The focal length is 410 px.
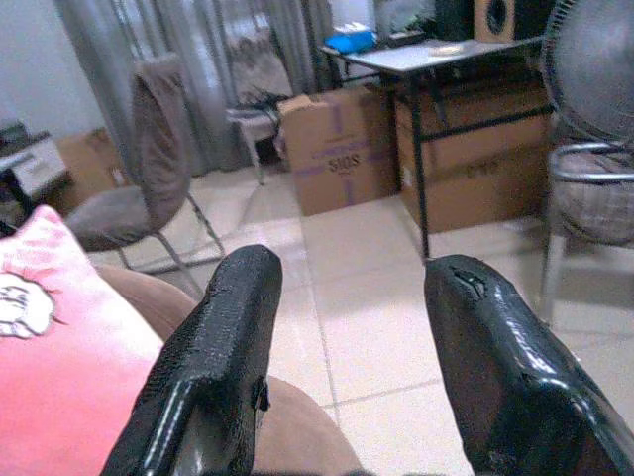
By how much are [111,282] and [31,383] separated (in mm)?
192

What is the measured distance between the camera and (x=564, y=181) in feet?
3.199

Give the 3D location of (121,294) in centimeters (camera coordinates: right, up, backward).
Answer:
(-30.0, -8.3, -60.8)

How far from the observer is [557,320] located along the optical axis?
1149mm

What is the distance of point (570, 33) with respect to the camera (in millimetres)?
914

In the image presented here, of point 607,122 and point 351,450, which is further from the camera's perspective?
point 607,122

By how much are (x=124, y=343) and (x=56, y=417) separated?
10.0 centimetres

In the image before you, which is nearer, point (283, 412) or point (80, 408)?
point (80, 408)

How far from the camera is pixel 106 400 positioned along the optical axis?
0.478 m

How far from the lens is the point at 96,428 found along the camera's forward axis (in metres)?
0.471

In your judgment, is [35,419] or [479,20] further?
[479,20]

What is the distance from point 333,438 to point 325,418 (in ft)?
0.148

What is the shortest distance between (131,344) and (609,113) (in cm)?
108.6

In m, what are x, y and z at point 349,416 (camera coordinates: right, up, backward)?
(0.072, -0.445, -1.021)

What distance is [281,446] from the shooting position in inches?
22.56

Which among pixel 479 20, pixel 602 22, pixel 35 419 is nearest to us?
pixel 35 419

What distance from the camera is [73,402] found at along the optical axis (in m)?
0.461

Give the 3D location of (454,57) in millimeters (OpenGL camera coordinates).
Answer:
(384, 524, -1163)

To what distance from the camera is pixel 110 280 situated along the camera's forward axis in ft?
2.021

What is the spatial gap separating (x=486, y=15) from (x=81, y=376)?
1413 millimetres

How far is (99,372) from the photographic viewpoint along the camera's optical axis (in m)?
0.477

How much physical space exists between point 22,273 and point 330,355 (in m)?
0.884

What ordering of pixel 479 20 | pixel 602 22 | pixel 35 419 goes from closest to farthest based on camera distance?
pixel 35 419
pixel 602 22
pixel 479 20
